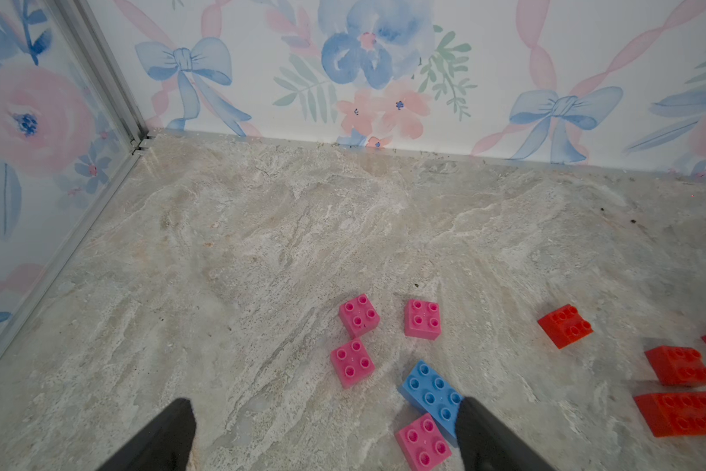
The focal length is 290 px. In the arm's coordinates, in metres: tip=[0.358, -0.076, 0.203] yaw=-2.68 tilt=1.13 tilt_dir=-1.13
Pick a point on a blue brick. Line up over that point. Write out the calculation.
Blue brick: at (425, 389)
Spot straight below the gripper: (317, 456)
Gap right in the picture ≈ 0.097 m
Gap up in the picture ≈ 0.046 m
Picture right, in the arm's axes = (cos(yaw), sin(yaw)) = (cos(-2.68), sin(-2.68)) = (-0.895, -0.445)
Picture up, in the arm's axes = (-sin(yaw), cos(yaw)) = (0.445, -0.895)
Move = gap right × picture right + gap up × picture up = 0.097 × (-0.895, -0.445) + 0.046 × (0.445, -0.895) = (-0.066, -0.084) m
Target = tip + move = (0.358, -0.076) + (-0.066, -0.084) = (0.292, -0.160) m
Length of the move = √((-0.066)² + (-0.084)²) = 0.107 m
Lined up to begin with (within 0.02 m)? 0.107 ≥ 0.02, so no
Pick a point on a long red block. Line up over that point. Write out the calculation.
Long red block: at (670, 356)
Spot straight below the gripper: (317, 456)
Gap right in the picture ≈ 0.348 m
Gap up in the picture ≈ 0.074 m
Picture right, in the arm's axes = (cos(yaw), sin(yaw)) = (cos(-2.68), sin(-2.68)) = (-0.895, -0.445)
Picture up, in the arm's axes = (-sin(yaw), cos(yaw)) = (0.445, -0.895)
Move = gap right × picture right + gap up × picture up = 0.348 × (-0.895, -0.445) + 0.074 × (0.445, -0.895) = (-0.279, -0.221) m
Target = tip + move = (0.358, -0.076) + (-0.279, -0.221) = (0.079, -0.297) m
Length of the move = √((-0.279)² + (-0.221)²) = 0.356 m
Lined up to begin with (within 0.02 m)? 0.356 ≥ 0.02, so no
